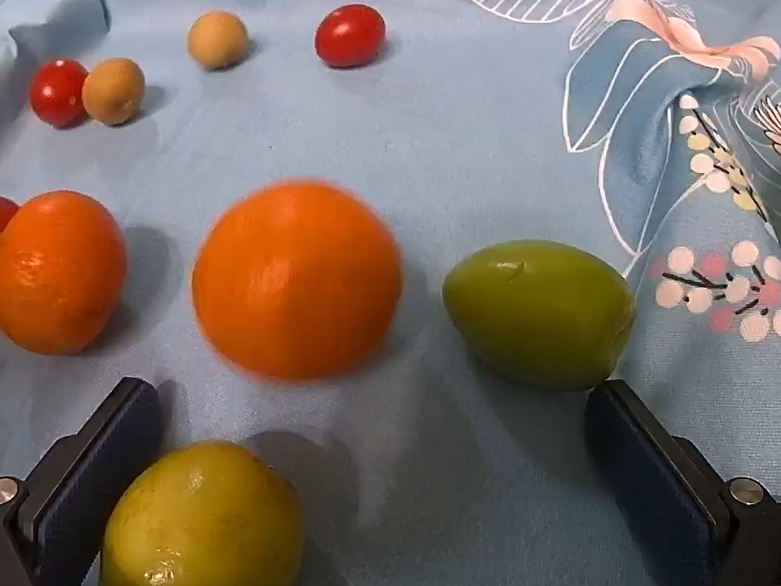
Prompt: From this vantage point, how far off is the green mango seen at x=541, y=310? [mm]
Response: 97mm

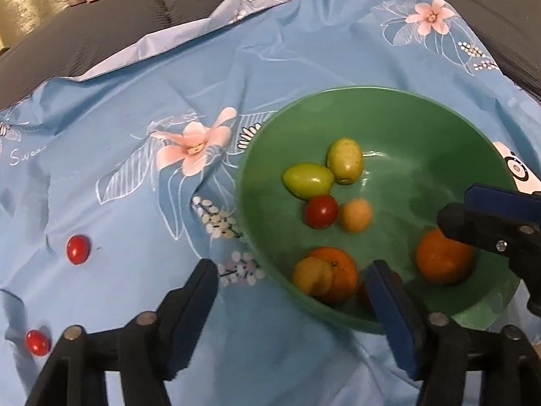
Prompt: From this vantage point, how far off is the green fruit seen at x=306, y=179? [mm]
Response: 234mm

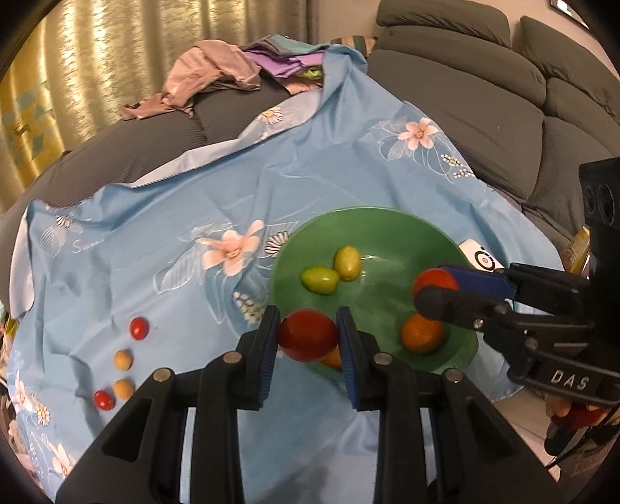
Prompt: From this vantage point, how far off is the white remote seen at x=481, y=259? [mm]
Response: 298mm

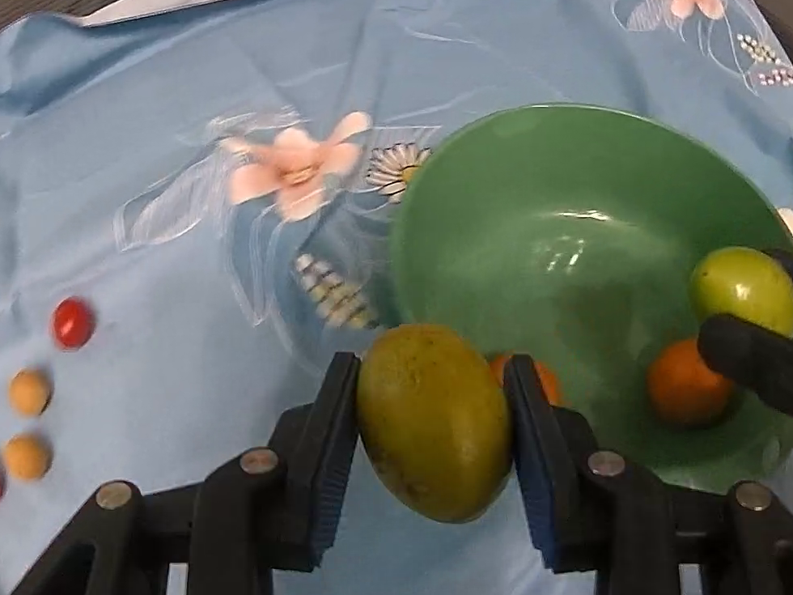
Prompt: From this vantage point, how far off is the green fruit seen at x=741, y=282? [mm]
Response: 121mm

